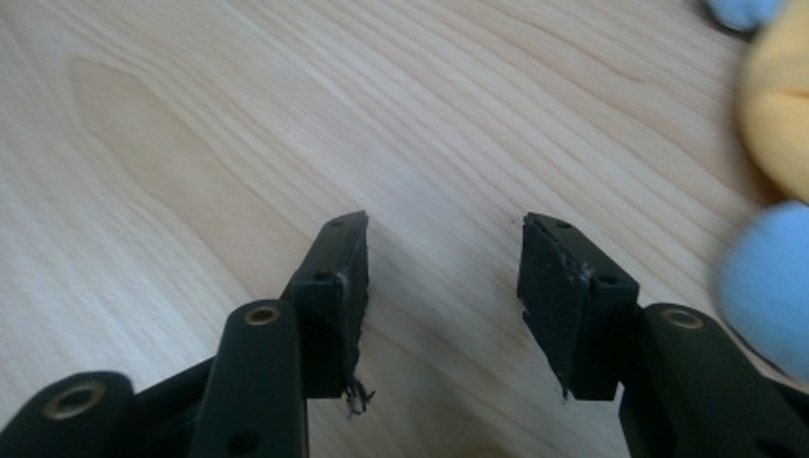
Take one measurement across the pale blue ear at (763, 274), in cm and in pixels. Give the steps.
Physical size ≈ 3.6 cm
Endpoints: (763, 214), (763, 355)
Size in the image = 355 - 214 = 141 px
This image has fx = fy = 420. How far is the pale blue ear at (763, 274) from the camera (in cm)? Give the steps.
Depth = focal length * physical size / size in the image = 420 * 3.6 / 141 = 10.7 cm
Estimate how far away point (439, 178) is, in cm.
12.7
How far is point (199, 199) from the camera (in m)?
0.122
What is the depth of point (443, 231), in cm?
11.9
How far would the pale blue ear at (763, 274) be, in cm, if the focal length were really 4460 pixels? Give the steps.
Depth = focal length * physical size / size in the image = 4460 * 3.6 / 141 = 113.9 cm
